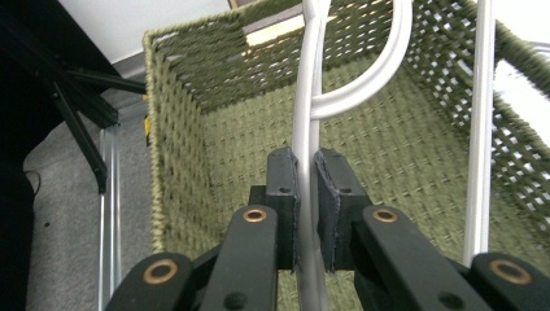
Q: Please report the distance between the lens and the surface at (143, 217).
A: 1.009 m
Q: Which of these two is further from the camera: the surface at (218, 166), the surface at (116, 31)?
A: the surface at (116, 31)
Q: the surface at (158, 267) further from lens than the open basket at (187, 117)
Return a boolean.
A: false
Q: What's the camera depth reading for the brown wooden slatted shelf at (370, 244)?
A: I can't tell, because I don't see any brown wooden slatted shelf.
